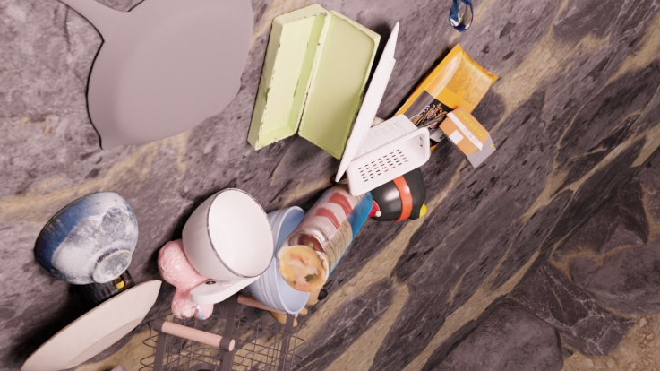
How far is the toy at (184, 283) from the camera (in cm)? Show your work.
Opposite edges: (175, 239), (200, 319)
Physical size ≈ 10.6 cm
Size in pixels = √((200 − 175)² + (319 − 239)²) = 84 px
Focal length ≈ 820 px
Depth = focal length × physical size / size in pixels = 820 × 10.6 / 84 = 103.5 cm
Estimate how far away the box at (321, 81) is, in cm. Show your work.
Opposite edges: (315, 4), (287, 137)
Physical size ≈ 15.7 cm
Size in pixels = √((315 − 287)² + (137 − 4)²) = 136 px
Depth = focal length × physical size / size in pixels = 820 × 15.7 / 136 = 94.7 cm
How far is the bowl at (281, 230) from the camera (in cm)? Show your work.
Opposite edges: (299, 206), (273, 308)
Physical size ≈ 14.9 cm
Size in pixels = √((299 − 273)² + (308 − 206)²) = 105 px
Depth = focal length × physical size / size in pixels = 820 × 14.9 / 105 = 116.4 cm
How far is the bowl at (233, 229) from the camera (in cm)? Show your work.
Opposite edges: (227, 188), (227, 281)
Physical size ≈ 11.5 cm
Size in pixels = 281 − 188 = 93 px
Depth = focal length × physical size / size in pixels = 820 × 11.5 / 93 = 101.4 cm
